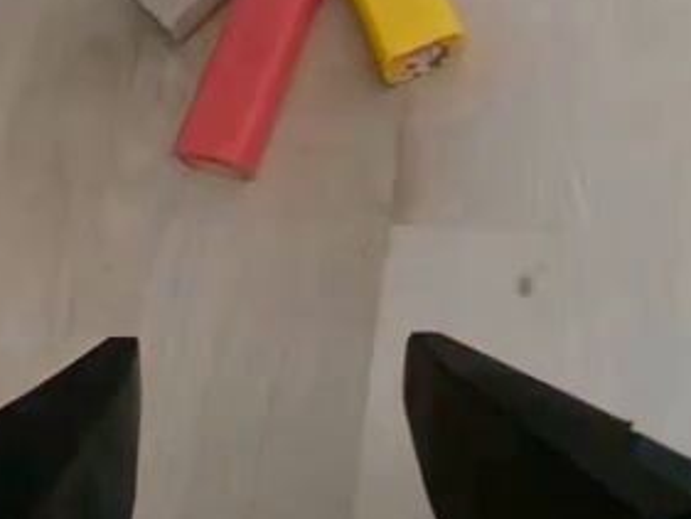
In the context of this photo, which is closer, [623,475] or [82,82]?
[623,475]

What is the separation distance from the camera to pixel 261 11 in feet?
0.815

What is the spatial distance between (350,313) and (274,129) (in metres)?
0.065

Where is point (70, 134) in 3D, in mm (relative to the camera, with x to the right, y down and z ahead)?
(-97, -44, 266)

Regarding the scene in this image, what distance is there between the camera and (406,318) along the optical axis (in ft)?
0.737

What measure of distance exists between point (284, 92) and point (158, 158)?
0.047 metres

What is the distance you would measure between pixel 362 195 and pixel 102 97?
10.2cm

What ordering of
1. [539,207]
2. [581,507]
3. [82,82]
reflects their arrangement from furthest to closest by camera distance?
[82,82] → [539,207] → [581,507]

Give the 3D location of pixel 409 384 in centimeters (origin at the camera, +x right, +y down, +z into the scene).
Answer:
(0.8, 1.7, 11.0)

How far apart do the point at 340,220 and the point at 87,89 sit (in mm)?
107

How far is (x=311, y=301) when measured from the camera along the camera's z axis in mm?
231

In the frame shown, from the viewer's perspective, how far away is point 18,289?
0.250 meters

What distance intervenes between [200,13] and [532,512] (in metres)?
0.226

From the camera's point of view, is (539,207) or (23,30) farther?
(23,30)

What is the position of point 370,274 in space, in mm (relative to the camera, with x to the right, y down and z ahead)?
(6, 4, 230)

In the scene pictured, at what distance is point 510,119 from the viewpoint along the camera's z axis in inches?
9.33

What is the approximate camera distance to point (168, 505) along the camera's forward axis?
22.0 centimetres

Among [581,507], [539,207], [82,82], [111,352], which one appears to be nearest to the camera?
[581,507]

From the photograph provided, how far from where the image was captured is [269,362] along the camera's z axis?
0.746ft

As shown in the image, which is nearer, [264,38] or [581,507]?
[581,507]

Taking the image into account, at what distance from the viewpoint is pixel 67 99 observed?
27.0 centimetres

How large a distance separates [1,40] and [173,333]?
14.3 cm

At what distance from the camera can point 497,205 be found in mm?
230
